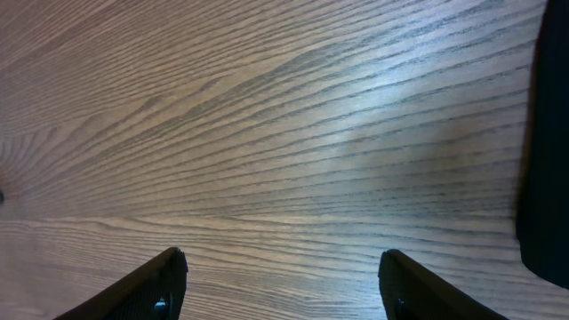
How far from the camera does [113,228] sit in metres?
0.344

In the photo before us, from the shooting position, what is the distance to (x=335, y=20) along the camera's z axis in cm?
18.7

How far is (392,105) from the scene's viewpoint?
183 millimetres

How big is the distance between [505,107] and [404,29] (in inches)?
2.79

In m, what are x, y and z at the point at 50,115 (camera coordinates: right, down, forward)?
(-0.286, -0.054, 0.353)

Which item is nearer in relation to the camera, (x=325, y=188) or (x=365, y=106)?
(x=365, y=106)

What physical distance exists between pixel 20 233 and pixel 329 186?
0.527 metres

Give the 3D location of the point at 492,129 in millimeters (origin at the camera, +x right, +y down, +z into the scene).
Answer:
(120, -17, 162)

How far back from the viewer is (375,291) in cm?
21.4

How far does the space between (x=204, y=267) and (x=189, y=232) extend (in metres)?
0.038

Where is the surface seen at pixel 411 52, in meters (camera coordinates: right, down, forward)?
(0.077, -0.064, 0.172)

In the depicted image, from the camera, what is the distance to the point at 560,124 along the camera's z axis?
0.479 feet

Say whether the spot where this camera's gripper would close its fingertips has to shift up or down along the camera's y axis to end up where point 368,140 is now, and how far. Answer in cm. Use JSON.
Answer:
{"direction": "up", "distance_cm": 4.8}

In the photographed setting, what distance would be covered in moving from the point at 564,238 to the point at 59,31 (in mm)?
464

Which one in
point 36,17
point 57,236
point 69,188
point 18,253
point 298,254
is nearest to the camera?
point 298,254

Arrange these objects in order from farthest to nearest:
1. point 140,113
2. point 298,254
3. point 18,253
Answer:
1. point 18,253
2. point 140,113
3. point 298,254

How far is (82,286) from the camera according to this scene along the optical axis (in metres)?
0.408

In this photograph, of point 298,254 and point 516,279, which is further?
point 298,254

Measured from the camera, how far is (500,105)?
0.159 meters

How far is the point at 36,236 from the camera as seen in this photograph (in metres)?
0.435

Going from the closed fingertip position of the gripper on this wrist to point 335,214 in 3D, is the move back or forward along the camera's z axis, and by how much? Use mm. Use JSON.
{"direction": "forward", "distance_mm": 120}

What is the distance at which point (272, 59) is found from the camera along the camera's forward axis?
0.694 feet

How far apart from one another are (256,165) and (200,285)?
0.153 meters

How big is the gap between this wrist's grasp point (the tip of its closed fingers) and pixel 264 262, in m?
0.170

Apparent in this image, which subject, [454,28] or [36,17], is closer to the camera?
[454,28]

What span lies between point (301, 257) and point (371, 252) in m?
0.057

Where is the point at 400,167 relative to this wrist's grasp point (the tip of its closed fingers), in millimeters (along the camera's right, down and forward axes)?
(78, -29, 93)
